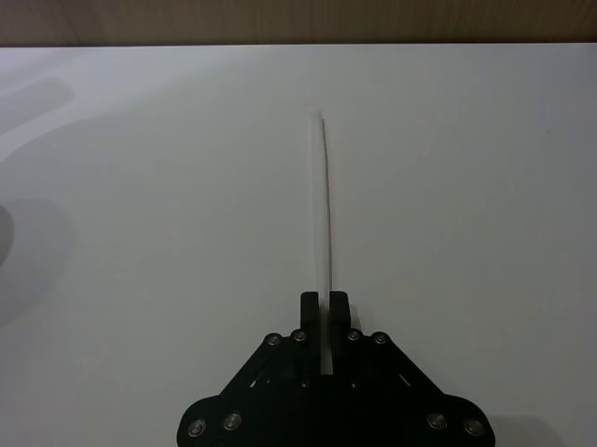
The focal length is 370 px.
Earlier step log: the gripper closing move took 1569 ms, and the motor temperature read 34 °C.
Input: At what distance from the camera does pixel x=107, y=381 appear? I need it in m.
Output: Estimated at 0.161 m.
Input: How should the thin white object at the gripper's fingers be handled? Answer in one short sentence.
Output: Grip it lightly so that it does not get crushed or bent.
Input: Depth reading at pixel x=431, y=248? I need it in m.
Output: Somewhere near 0.196 m.
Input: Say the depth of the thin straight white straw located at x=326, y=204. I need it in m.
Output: It's 0.218 m away.
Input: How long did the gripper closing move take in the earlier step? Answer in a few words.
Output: 1569 ms
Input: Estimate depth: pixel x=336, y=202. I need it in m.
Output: Estimated at 0.220 m.
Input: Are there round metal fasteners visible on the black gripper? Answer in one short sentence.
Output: Yes, several round metal fasteners are visible on the black gripper.
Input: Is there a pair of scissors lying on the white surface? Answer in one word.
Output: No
